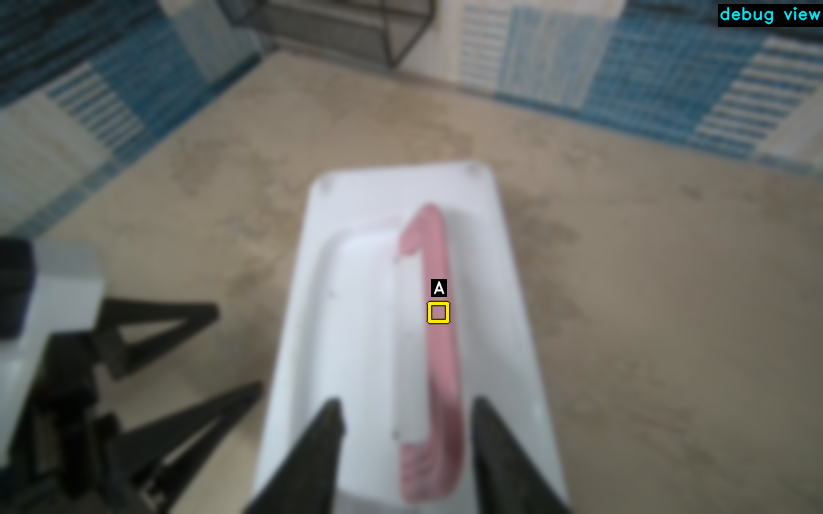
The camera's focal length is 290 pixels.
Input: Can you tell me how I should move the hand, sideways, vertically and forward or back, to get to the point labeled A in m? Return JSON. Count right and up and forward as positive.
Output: {"right_m": 0.015, "up_m": 0.010, "forward_m": 0.039}
